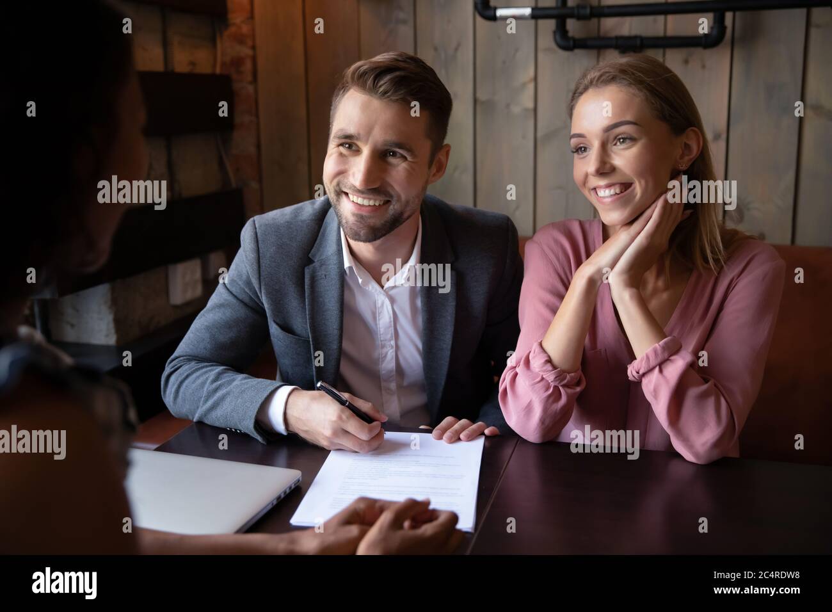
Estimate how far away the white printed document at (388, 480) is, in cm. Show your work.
Edge pixels: (293, 513), (476, 518)
True size ≈ 25.6 cm
Size in the image = √((476 - 293)² + (518 - 513)²) = 183 px
Focal length ≈ 800 px
Distance from the camera = focal length × true size / size in the image = 800 × 25.6 / 183 = 111.9 cm
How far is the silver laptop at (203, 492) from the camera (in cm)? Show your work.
Edge pixels: (128, 460), (299, 483)
True size ≈ 22.9 cm
Size in the image = √((299 - 128)² + (483 - 460)²) = 173 px
Distance from the camera = focal length × true size / size in the image = 800 × 22.9 / 173 = 105.9 cm
